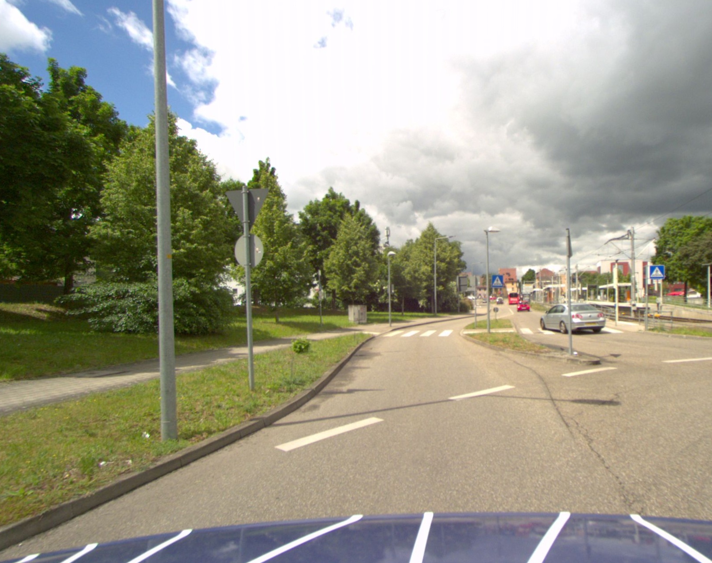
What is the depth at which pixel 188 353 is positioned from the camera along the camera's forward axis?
1463cm

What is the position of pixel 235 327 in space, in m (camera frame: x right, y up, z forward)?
(-5.33, -2.23, 20.13)

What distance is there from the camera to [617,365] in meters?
9.08

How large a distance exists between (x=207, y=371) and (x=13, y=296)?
96.5ft

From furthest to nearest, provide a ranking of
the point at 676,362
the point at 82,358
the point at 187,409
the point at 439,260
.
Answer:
the point at 439,260 > the point at 82,358 > the point at 676,362 > the point at 187,409

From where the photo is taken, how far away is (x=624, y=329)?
17950 mm

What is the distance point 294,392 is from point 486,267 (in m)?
12.5

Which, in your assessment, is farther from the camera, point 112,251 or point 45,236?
point 45,236

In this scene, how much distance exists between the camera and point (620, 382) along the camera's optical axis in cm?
712

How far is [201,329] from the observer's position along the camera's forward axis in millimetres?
16773

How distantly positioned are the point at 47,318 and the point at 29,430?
17112 millimetres

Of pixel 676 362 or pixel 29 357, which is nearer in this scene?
pixel 676 362

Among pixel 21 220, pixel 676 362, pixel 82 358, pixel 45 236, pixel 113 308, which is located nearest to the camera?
pixel 676 362

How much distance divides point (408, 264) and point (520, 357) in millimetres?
28616

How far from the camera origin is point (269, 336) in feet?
64.8

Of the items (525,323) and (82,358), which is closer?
(82,358)

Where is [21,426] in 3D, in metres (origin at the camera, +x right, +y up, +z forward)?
(-4.43, -2.01, 6.32)

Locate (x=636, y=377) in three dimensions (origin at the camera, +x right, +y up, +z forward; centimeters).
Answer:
(596, -202, 750)

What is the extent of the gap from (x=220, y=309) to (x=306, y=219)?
1992 cm

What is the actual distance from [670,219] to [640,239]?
3078 cm

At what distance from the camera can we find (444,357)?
12607 millimetres

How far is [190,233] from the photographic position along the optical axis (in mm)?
16239

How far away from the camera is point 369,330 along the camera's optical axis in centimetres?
2518
